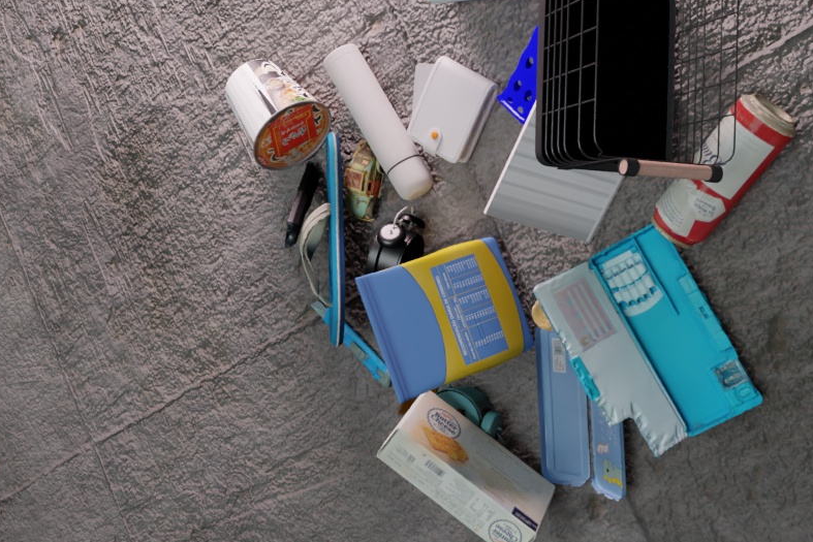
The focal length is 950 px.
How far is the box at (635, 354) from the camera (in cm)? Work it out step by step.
Opposite edges: (597, 253), (695, 435)
Physical span across the line of sight ≈ 23.0 cm
Apparent span = √((695 - 597)² + (435 - 253)²) = 207 px
Distance from the camera = focal length × physical span / apparent span = 950 × 23.0 / 207 = 105.6 cm
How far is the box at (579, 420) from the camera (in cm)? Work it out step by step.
Opposite edges: (556, 332), (563, 485)
Physical span across the line of sight ≈ 18.7 cm
Apparent span = √((563 - 556)² + (485 - 332)²) = 153 px
Distance from the camera = focal length × physical span / apparent span = 950 × 18.7 / 153 = 116.1 cm
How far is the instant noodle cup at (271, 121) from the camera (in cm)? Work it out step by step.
Opposite edges: (257, 59), (302, 162)
Physical span across the line of sight ≈ 15.8 cm
Apparent span = √((302 - 257)² + (162 - 59)²) = 112 px
Distance from the camera = focal length × physical span / apparent span = 950 × 15.8 / 112 = 134.0 cm
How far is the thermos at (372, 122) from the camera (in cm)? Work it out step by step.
Opposite edges: (336, 48), (423, 196)
Physical span across the line of sight ≈ 22.9 cm
Apparent span = √((423 - 336)² + (196 - 48)²) = 172 px
Distance from the camera = focal length × physical span / apparent span = 950 × 22.9 / 172 = 126.5 cm
